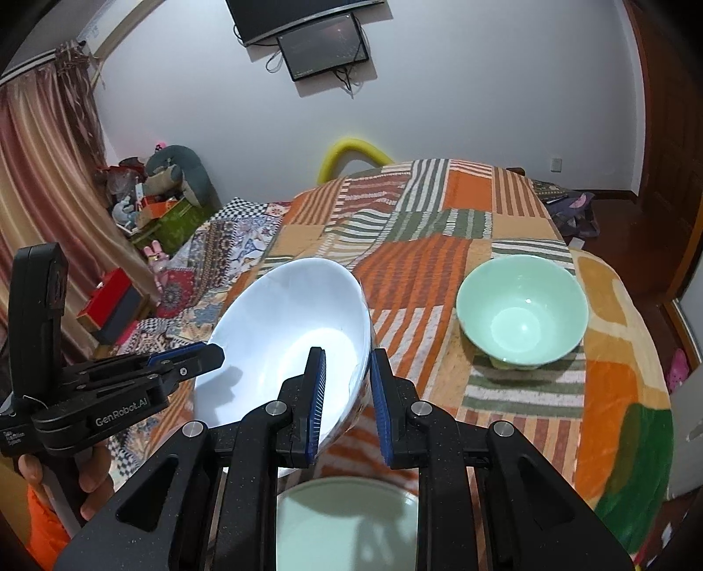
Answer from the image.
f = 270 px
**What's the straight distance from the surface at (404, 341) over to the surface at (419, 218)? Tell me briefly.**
33.8cm or so.

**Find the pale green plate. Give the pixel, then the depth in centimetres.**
(347, 523), 17.5cm

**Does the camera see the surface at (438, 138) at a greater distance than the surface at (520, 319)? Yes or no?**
yes

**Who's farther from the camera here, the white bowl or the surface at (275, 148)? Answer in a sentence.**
It's the surface at (275, 148).

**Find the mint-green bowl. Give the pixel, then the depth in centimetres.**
(522, 312), 26.5cm

